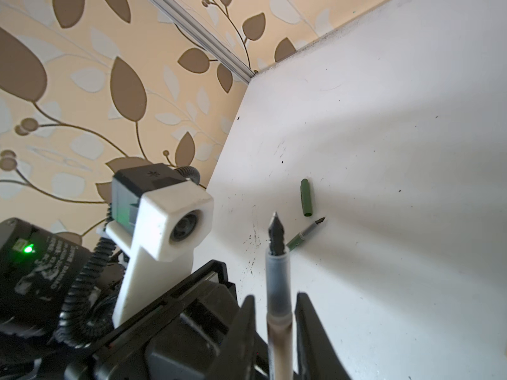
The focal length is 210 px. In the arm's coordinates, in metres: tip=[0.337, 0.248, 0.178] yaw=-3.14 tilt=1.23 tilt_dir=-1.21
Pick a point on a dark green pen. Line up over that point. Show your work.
Dark green pen: pixel (303, 235)
Going straight down, the gripper lands at: (405, 323)
Error right in the image ≈ -0.100 m
Error up in the image ≈ 0.106 m
Image right, in the arm's axes = (cos(yaw), sin(yaw)) = (cos(-3.14), sin(-3.14)) = (-1.000, -0.002)
Image up, in the arm's axes = (-sin(yaw), cos(yaw)) = (0.002, -1.000)
Move = error right · image right + error up · image up = -0.100 · (-1.000, -0.002) + 0.106 · (0.002, -1.000) = (0.100, -0.106) m
Goal = tip + move = (0.337, 0.248) + (0.100, -0.106) = (0.437, 0.142) m
Length of the move = √(0.100² + (-0.106)²) = 0.146 m
Lined up already (within 0.02 m)? 0.146 ≥ 0.02, so no
